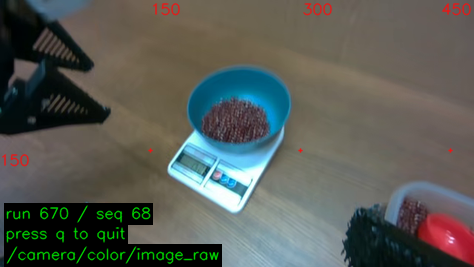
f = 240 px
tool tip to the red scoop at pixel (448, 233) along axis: 15 centimetres.
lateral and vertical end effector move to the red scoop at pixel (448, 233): Right by 27 centimetres, down by 17 centimetres.
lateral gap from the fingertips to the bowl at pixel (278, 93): Right by 7 centimetres.
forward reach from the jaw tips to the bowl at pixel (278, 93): 34 centimetres.
